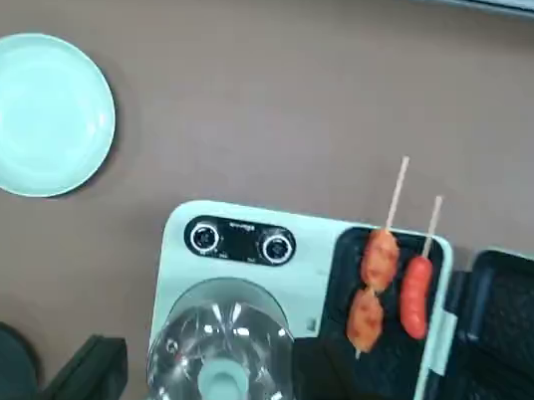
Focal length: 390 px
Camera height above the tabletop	50.8 cm.
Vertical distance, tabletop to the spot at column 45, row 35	2.2 cm.
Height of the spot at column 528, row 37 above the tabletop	0.0 cm.
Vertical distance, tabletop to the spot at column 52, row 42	2.0 cm.
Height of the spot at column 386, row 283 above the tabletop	6.9 cm.
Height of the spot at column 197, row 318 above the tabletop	14.7 cm.
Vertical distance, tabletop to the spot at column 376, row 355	5.0 cm.
